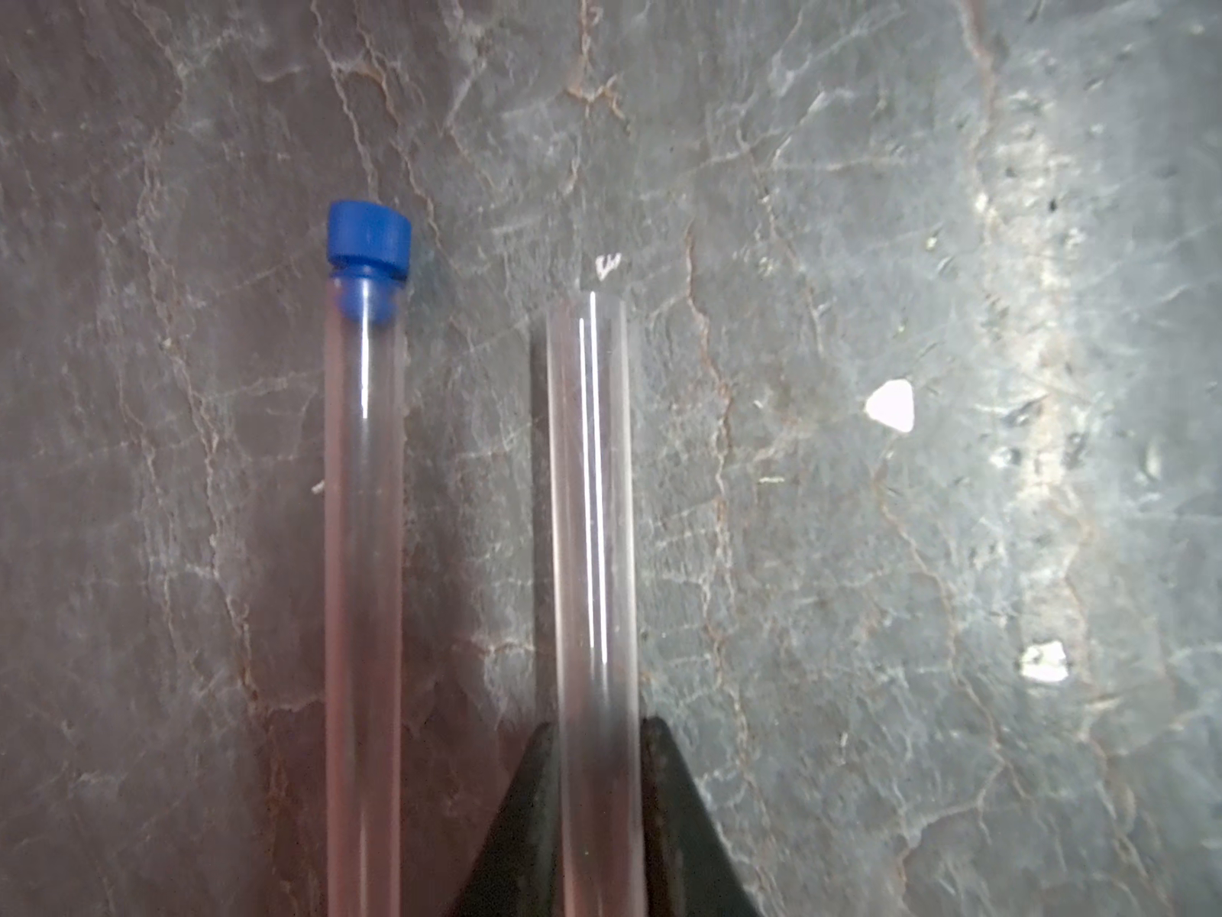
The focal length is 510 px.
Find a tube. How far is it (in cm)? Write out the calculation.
Location: (603, 889)
Edges: (555, 606), (634, 604)
Apparent size = sqrt((634 - 555)^2 + (606 - 604)^2) = 79 px
Real size ≈ 1.6 cm
Depth = focal length * real size / apparent size = 510 * 1.6 / 79 = 10.3 cm
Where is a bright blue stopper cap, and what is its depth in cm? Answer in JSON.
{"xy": [370, 234], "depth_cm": 10.1}
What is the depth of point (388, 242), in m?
0.10
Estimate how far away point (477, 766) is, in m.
0.11
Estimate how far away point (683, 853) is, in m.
0.07
